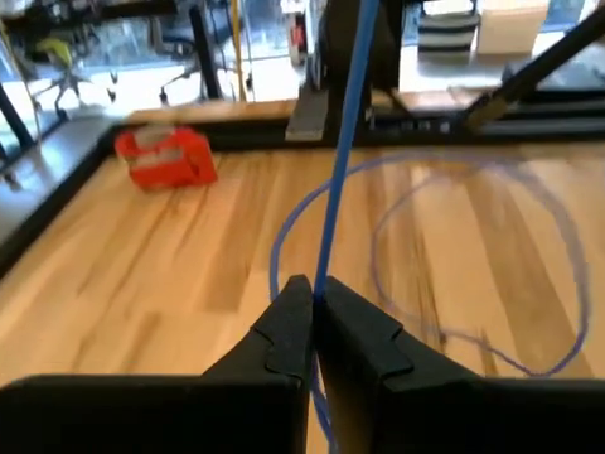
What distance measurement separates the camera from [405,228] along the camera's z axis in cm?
40.8

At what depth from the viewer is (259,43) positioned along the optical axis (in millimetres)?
3164

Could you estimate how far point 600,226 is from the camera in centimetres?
38.4

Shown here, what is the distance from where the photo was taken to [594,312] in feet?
1.049

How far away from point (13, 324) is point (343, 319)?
410 millimetres

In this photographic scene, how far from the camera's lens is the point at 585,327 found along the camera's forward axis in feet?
1.022

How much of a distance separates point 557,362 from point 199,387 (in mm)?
327

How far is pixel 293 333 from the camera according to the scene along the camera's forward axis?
7.3cm

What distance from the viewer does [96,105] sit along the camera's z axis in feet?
9.533

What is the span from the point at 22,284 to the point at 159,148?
0.699 feet

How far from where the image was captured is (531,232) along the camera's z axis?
386mm

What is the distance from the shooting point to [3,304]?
1.264ft

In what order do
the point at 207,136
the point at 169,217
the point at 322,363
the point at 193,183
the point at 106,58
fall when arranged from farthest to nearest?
the point at 106,58 → the point at 207,136 → the point at 193,183 → the point at 169,217 → the point at 322,363

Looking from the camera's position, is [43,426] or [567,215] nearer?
[43,426]

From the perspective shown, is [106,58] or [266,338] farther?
[106,58]

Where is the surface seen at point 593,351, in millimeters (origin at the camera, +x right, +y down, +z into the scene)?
(200, 86, 297)

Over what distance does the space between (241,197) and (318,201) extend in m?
0.091

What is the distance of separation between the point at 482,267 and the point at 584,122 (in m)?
0.269

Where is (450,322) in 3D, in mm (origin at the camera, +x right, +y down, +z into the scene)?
(114, 74, 325)

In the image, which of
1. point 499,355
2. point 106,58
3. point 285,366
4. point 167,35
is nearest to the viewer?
point 285,366

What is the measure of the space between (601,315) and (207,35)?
2.222 m

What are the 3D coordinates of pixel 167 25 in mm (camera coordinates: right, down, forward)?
(-949, -1404, 2771)

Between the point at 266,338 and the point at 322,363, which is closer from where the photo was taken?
the point at 266,338
